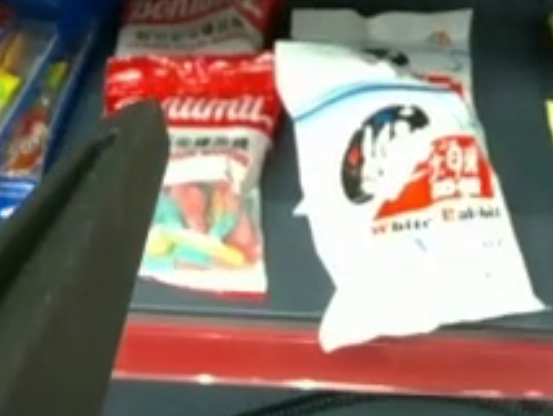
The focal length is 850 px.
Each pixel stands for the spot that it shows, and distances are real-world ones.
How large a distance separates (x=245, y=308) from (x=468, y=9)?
281 mm

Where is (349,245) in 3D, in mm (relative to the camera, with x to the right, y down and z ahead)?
(43, 22, 484)

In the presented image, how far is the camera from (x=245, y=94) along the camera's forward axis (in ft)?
1.82

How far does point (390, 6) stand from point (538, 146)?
16.8 centimetres

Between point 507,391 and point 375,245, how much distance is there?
0.366 ft

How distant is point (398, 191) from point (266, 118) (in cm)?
10.6

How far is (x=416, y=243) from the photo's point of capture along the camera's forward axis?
46.7 centimetres

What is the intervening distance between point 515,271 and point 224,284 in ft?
0.54

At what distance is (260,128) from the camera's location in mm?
542

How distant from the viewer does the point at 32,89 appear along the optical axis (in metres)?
0.59

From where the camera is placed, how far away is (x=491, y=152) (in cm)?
53.5

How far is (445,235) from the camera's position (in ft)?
1.52

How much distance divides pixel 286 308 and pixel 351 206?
2.67 inches

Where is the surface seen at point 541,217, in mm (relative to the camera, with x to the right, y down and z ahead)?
(161, 7, 502)

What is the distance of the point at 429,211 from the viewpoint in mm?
473

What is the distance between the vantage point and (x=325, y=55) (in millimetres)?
517

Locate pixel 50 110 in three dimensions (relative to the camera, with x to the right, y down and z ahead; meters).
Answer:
(-0.142, -0.063, 0.590)

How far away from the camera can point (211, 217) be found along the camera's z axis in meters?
0.52
